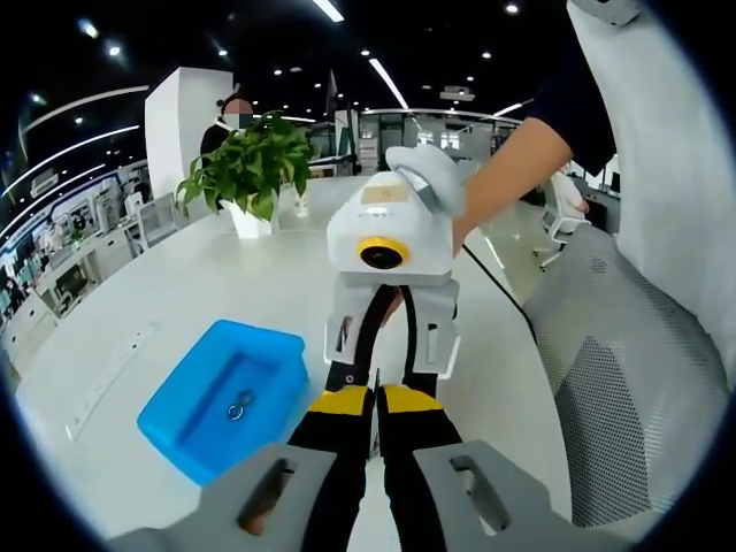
How far does the potted plant @ (247, 167) lie from the point of view of this shot?
Answer: 437 millimeters.
Kindly provide the distance between the potted plant @ (247, 167) and the spot at (489, 230).
Answer: 2942 millimeters.
Work out whether the spot at (504, 331) or the spot at (240, 277) is the more distant one.
Answer: The spot at (240, 277).
